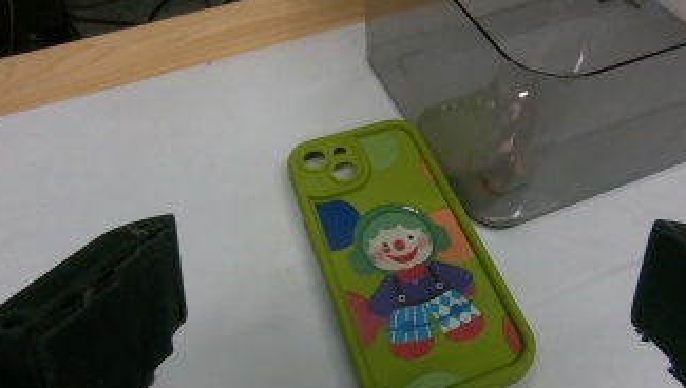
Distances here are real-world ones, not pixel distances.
* **pixel x=442, y=13 ↔ pixel x=260, y=176 distance:** 0.128 m
* **pixel x=197, y=296 ↔ pixel x=556, y=376 distance:** 0.165 m
* **pixel x=471, y=207 ↔ pixel x=222, y=154 distance:** 0.144 m
* **pixel x=197, y=296 depth value:** 0.219 m
* **pixel x=222, y=154 depth value:** 0.271 m
* **range to pixel x=260, y=176:** 0.260 m
* **excess range of pixel x=395, y=30 relative to pixel x=442, y=13:** 0.056 m
* **distant one of pixel x=471, y=207, pixel x=556, y=376:** Pixel x=471, y=207
